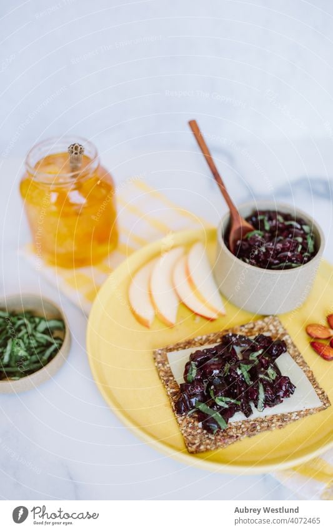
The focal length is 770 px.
In the actual world, the wooden spoon at (x=235, y=215) is how far from the apple slice at (x=165, y=286)? Roughly is fine. Say it as you would aloud.

seventy-seven millimetres

how far between the glass honey jar at (x=69, y=203) and the ceramic bowl at (x=261, y=279)
Roughly is fine. Say it as you would aloud.

one hundred fifty-eight millimetres

What is the depth value of the wooden spoon at (x=235, y=215)? Roughly is fine. Say it as you would aloud.

five hundred eighty-nine millimetres

Compared with the glass honey jar at (x=69, y=203), is the point at (x=100, y=99) farther from the camera? Answer yes or no.

yes

